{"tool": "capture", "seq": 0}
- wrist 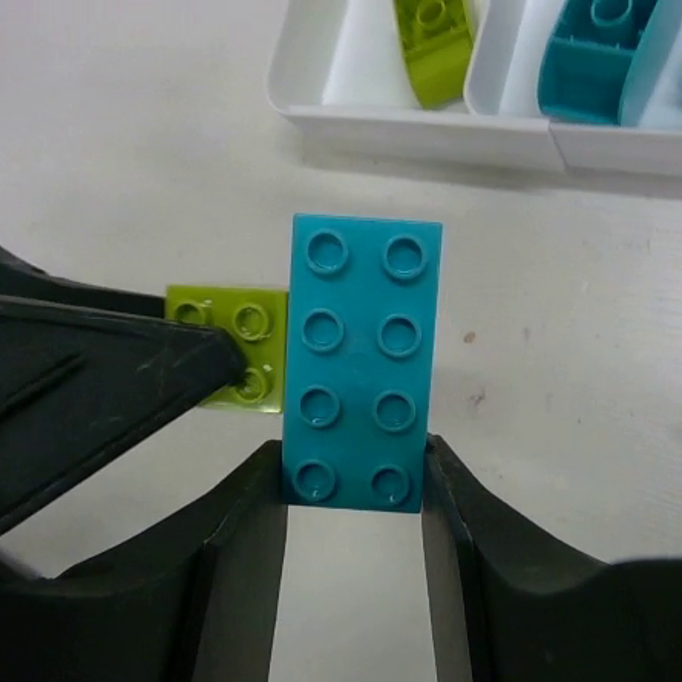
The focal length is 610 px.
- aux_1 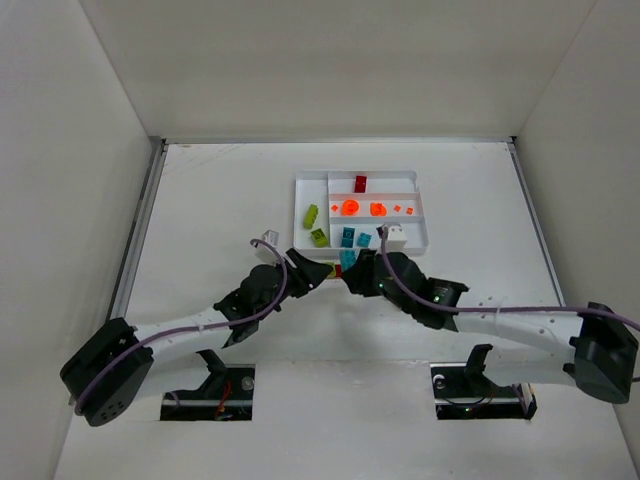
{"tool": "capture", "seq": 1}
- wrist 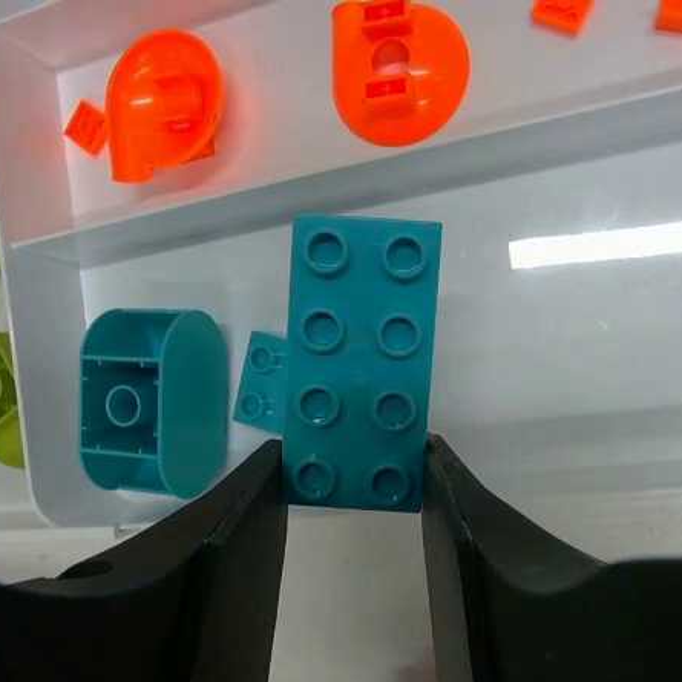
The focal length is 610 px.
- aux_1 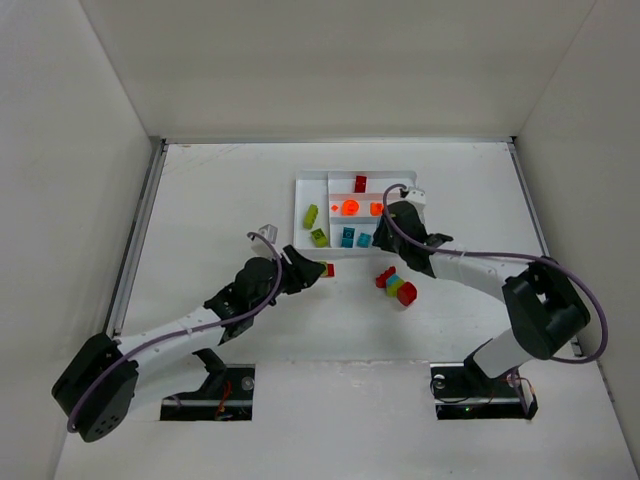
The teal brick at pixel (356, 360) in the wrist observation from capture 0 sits 12.6 cm from the camera.
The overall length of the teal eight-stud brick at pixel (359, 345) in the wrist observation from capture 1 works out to 6.0 cm.
